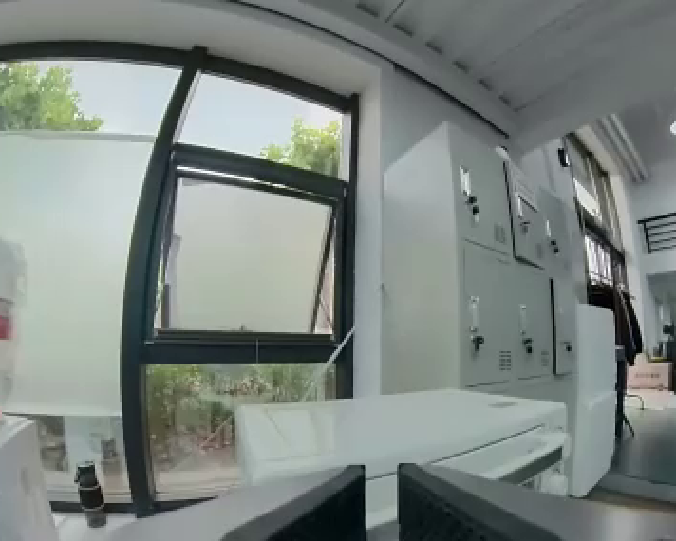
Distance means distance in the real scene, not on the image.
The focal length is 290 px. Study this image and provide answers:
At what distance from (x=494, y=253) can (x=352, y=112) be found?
1282mm

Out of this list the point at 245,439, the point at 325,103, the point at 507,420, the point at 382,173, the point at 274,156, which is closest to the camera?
the point at 245,439

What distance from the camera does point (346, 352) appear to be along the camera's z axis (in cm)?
132.0

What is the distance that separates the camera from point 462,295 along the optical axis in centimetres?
77.5

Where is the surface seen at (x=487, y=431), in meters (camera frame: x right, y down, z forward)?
(0.155, 0.166, 0.241)

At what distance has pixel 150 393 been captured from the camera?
3.485ft

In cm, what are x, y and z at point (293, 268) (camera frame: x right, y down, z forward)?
(-23.5, -1.2, 152.5)

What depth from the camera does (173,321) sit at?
49.99 inches

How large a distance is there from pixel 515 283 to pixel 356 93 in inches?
59.39

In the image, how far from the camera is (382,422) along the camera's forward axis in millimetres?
296

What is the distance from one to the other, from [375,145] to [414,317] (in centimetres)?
92.7

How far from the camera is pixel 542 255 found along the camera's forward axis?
103.4cm

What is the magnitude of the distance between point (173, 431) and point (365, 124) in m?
1.814

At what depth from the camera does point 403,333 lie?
98.1cm

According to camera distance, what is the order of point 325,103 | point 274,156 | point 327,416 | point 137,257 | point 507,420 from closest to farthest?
point 507,420
point 327,416
point 137,257
point 274,156
point 325,103

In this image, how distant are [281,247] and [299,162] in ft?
1.588

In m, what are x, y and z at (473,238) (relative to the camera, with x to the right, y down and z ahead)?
(0.425, -0.114, 0.853)

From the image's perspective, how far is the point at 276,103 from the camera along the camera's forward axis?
1.602 metres

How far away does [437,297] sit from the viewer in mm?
847

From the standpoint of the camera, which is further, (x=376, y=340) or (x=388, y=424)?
(x=376, y=340)

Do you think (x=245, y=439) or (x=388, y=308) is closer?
(x=245, y=439)

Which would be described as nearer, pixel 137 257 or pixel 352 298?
pixel 137 257

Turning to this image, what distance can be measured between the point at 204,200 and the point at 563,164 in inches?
132.14
